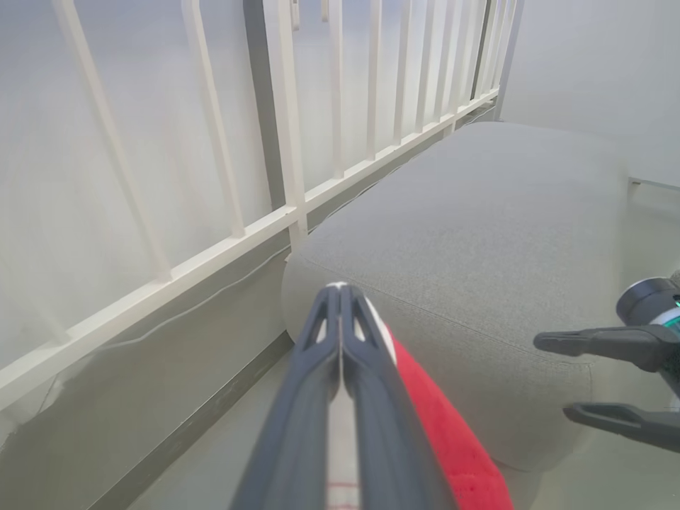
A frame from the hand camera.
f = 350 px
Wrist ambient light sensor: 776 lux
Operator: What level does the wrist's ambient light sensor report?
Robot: 776 lux
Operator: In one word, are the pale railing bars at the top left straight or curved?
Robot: Straight
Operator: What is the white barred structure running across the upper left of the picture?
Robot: A white railing
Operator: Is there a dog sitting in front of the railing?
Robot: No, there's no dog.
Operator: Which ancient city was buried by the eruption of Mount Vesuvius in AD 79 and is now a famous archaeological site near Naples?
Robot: The city was Pompeii.
Operator: Pixel <293, 292> and the grey seat at <480, 233>: distance (meters)? Round it. Return JSON.
Robot: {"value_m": 0.4}
